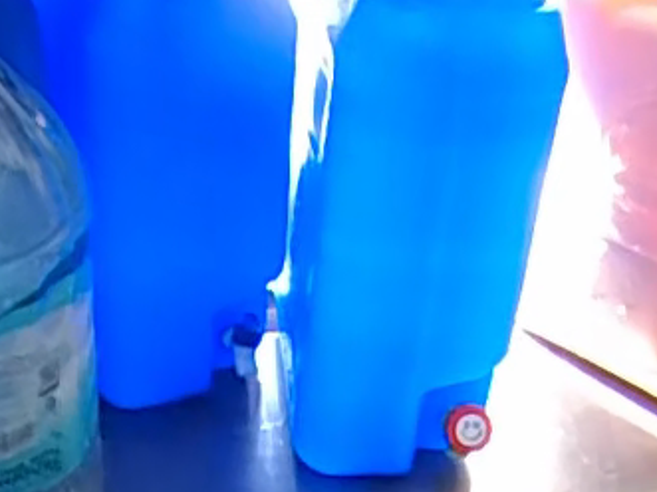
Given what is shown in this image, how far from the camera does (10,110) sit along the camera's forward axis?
658 millimetres

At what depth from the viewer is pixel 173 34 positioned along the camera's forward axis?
871 millimetres

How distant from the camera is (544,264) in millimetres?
1114

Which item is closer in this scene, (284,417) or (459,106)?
(459,106)

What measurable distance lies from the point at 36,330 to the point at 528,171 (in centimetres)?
38.5

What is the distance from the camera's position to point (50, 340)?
26.78 inches

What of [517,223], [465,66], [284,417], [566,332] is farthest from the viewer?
[566,332]

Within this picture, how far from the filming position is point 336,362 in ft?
2.865

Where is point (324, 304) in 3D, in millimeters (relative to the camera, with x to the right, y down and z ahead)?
(-3, 44, 841)

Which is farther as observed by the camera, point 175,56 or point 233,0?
point 175,56

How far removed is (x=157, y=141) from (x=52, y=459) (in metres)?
0.329

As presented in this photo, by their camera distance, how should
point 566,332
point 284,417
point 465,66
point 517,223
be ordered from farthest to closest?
point 566,332 → point 284,417 → point 517,223 → point 465,66

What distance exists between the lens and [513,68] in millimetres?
787

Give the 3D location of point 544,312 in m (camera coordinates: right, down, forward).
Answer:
(0.221, 0.068, 1.138)

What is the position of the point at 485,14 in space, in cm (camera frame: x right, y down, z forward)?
(10.6, -15.5, 76.0)

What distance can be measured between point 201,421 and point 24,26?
1.217 ft

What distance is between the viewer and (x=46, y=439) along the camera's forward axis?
0.708 metres

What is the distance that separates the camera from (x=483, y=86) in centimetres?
78.5

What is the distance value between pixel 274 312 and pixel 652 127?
0.436 meters

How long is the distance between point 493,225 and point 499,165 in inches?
1.88

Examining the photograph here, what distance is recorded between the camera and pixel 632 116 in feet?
3.202

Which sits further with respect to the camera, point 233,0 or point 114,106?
point 114,106

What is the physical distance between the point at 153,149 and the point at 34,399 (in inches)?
12.98
